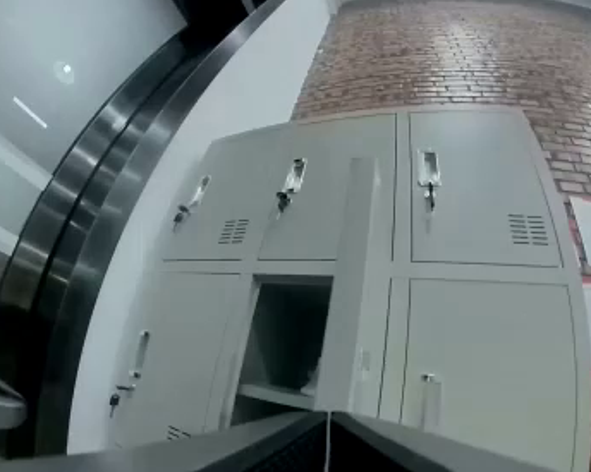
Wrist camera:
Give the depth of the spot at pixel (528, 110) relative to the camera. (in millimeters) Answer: 968 millimeters.
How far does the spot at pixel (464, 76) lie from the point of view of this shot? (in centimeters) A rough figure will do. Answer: 124 centimeters.
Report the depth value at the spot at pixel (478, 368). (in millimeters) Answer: 265 millimeters.
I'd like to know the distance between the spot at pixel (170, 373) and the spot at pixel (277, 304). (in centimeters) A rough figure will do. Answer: 26 centimeters.
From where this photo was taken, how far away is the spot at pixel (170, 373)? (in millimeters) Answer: 450 millimeters.
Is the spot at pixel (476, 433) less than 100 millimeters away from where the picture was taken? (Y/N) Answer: N.
